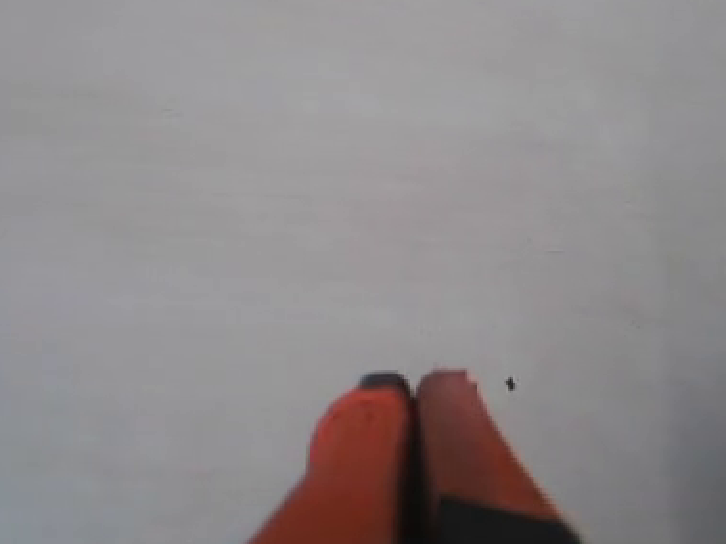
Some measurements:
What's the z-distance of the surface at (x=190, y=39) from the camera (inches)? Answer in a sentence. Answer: Measured from the camera, the surface at (x=190, y=39) is 12 inches away.
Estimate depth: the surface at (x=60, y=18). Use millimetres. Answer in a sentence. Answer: In this image, the depth of the surface at (x=60, y=18) is roughly 298 millimetres.
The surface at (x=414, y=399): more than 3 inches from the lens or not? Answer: Yes
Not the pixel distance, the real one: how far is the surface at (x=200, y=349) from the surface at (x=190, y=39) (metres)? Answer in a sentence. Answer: The surface at (x=190, y=39) lies at a distance from the surface at (x=200, y=349) of about 0.10 metres.
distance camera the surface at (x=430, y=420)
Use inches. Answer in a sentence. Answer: In this image, the depth of the surface at (x=430, y=420) is roughly 4 inches.
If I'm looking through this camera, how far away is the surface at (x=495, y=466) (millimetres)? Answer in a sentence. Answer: The surface at (x=495, y=466) has a depth from the camera of 93 millimetres.
